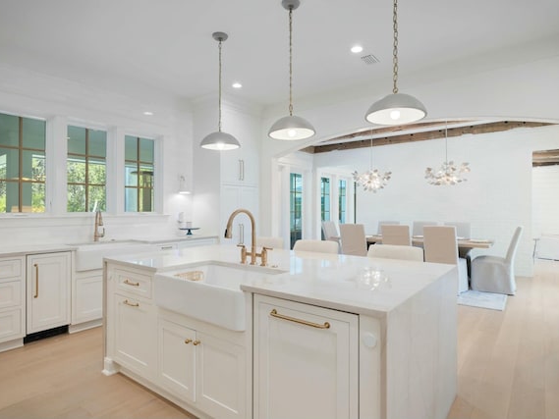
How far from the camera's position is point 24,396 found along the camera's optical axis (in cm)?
237

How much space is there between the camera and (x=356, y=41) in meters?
3.36

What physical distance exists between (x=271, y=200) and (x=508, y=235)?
4.61m

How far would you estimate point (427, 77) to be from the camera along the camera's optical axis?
3.98 m

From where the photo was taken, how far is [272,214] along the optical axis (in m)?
5.52

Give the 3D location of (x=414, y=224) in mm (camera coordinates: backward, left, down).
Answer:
(-7041, -2819, 308)

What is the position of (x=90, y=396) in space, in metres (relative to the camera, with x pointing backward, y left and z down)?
(-2.34, 1.27, 1.27)

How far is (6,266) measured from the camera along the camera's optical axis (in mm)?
3128

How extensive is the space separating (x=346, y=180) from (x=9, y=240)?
7.38 meters

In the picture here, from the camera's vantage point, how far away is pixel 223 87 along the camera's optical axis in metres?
4.69

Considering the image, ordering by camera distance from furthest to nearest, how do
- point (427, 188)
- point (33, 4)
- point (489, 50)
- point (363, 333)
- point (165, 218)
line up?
point (427, 188)
point (165, 218)
point (489, 50)
point (33, 4)
point (363, 333)

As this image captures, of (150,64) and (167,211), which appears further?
(167,211)

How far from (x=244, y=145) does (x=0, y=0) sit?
121 inches

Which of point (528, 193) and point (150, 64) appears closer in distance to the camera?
point (150, 64)

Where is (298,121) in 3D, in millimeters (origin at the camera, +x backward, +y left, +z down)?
(-2571, -143, -668)

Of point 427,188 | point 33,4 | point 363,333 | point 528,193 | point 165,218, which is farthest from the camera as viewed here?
point 427,188

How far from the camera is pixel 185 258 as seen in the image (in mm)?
2599

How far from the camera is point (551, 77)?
10.7ft

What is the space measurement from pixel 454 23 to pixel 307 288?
285 centimetres

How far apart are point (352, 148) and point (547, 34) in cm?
495

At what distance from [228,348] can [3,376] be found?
2114 mm

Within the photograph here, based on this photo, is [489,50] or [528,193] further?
[528,193]

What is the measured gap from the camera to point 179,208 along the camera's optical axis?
5.13 m
